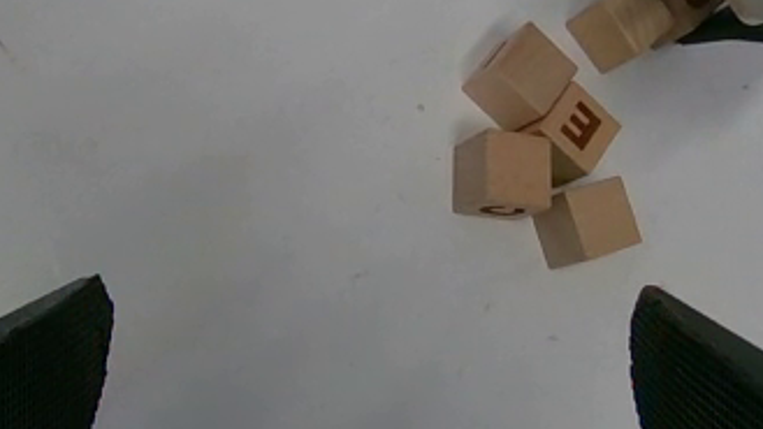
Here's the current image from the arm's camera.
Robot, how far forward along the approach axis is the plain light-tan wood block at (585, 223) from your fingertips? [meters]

0.145 m ahead.

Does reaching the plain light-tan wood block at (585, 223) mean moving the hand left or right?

Pretty sure it's right.

